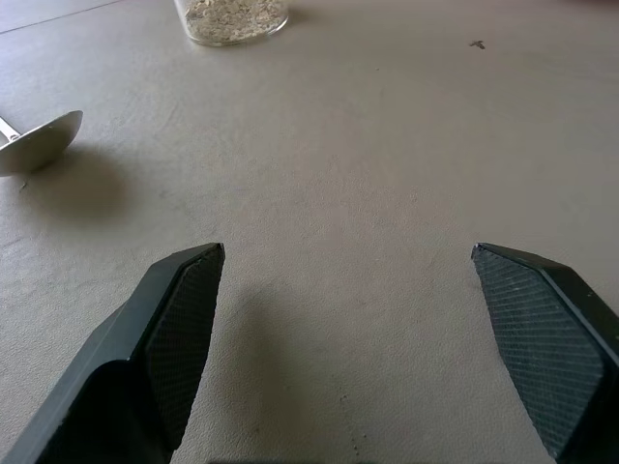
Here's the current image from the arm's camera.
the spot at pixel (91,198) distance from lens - 14 cm
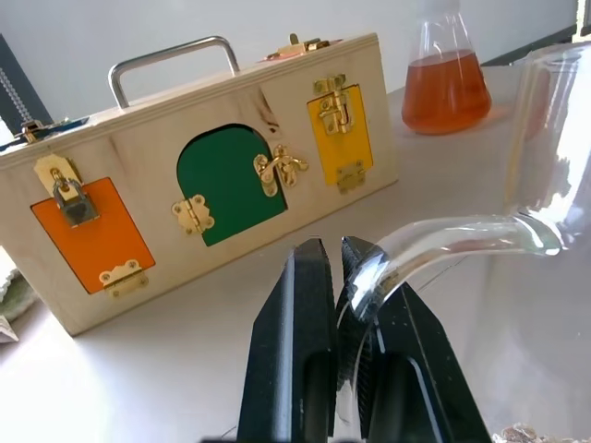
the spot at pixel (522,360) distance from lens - 15 cm
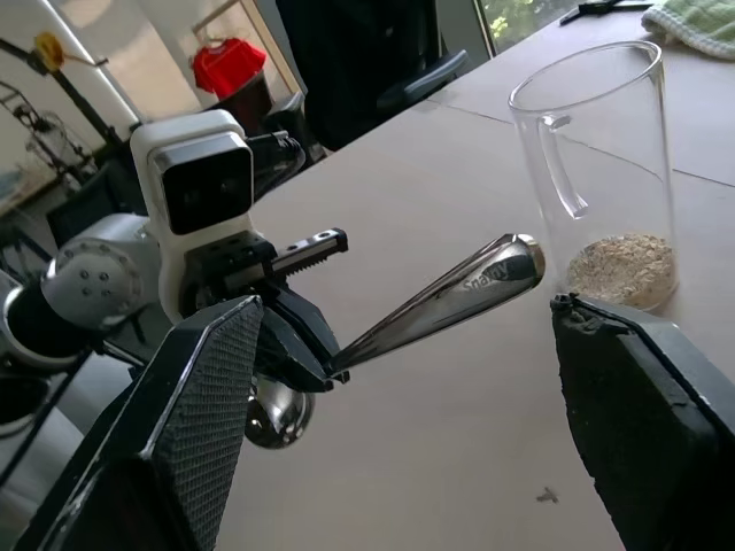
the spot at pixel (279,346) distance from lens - 16 cm
